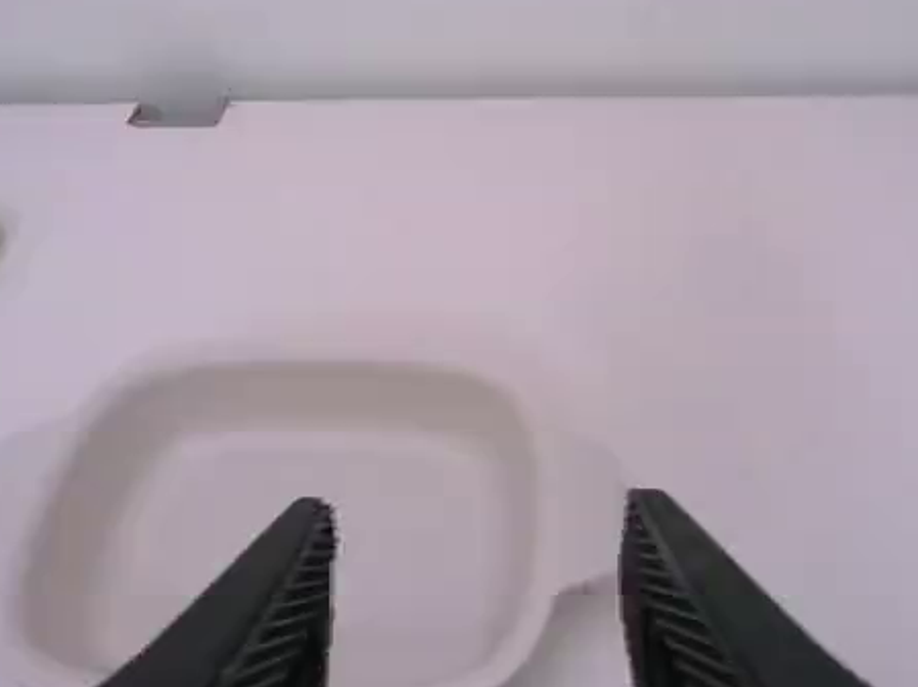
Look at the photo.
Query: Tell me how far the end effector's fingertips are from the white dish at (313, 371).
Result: 25.6 centimeters
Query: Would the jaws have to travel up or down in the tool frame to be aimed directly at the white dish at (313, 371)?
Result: down
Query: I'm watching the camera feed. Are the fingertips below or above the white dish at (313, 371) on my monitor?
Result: below
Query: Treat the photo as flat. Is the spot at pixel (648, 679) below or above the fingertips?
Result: below
